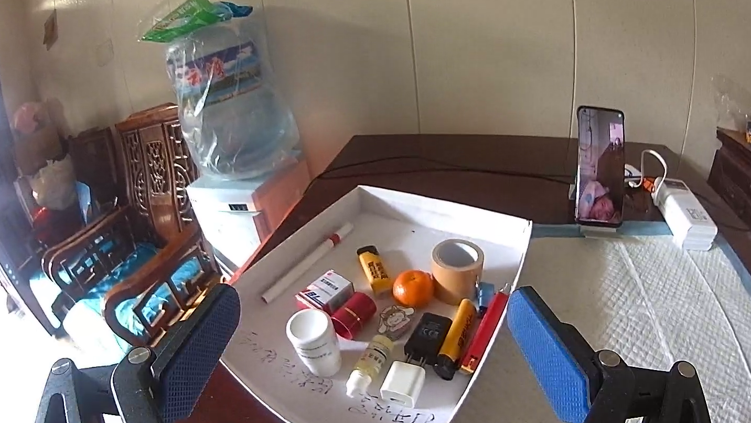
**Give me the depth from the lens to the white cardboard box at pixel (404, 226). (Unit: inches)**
17.0 in or so.

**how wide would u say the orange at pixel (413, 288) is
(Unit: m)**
It measures about 0.039 m.

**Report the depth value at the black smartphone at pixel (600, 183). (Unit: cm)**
34.8 cm from the camera.

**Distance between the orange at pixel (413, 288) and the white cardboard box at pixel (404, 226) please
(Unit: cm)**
Straight line: 14.7 cm.

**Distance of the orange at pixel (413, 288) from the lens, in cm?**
Roughly 29.4 cm from the viewpoint.

